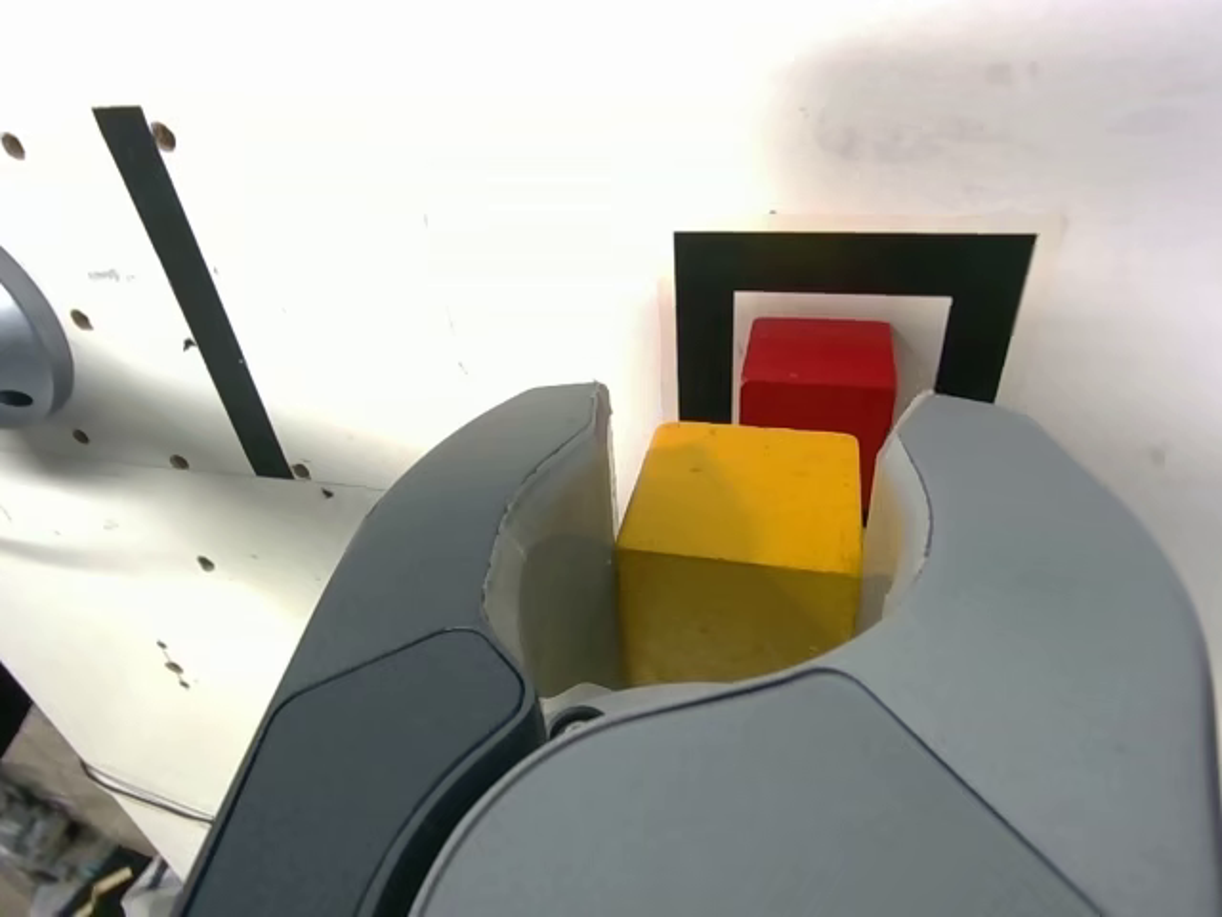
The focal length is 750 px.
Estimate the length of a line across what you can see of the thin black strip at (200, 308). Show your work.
Actual size ≈ 14.8 cm
Edge pixels: (115, 107), (271, 476)
Size in the image = sqrt((271 - 115)^2 + (476 - 107)^2) = 401 px
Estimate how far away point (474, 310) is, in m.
0.250
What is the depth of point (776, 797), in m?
0.054
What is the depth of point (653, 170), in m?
0.209
